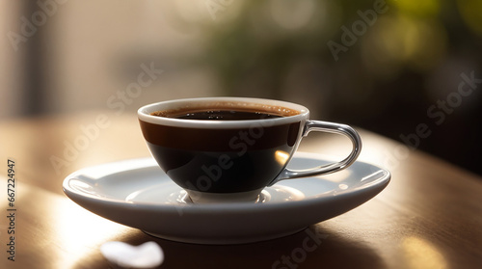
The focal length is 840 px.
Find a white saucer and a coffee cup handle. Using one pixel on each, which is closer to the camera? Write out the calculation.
White saucer: at (222, 220), depth ≈ 35.1 cm
Coffee cup handle: at (329, 166), depth ≈ 41.6 cm
Comparison: 35.1 < 41.6
Closer to the camera: white saucer
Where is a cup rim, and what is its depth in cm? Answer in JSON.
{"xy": [220, 123], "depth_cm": 37.5}
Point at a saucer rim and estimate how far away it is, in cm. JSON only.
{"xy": [222, 206], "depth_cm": 35.0}
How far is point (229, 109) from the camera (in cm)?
44.7
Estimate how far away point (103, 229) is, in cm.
39.4
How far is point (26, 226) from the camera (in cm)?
39.9
